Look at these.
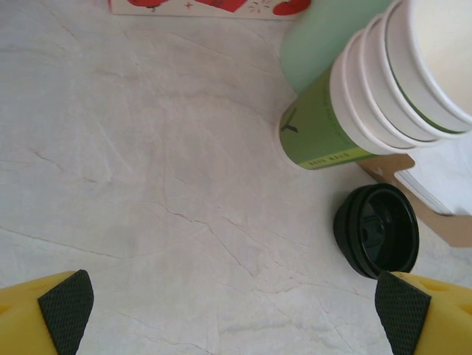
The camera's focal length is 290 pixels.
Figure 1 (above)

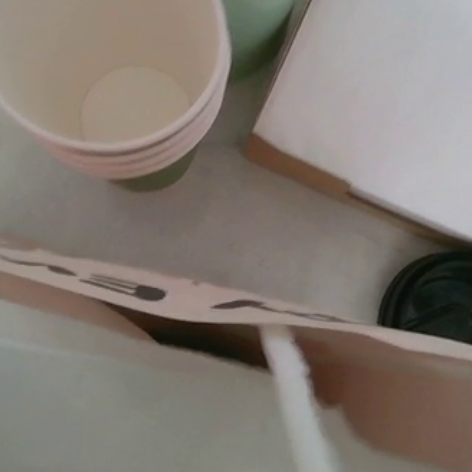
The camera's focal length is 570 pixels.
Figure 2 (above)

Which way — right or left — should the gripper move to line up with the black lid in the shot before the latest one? right
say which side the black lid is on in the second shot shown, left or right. right
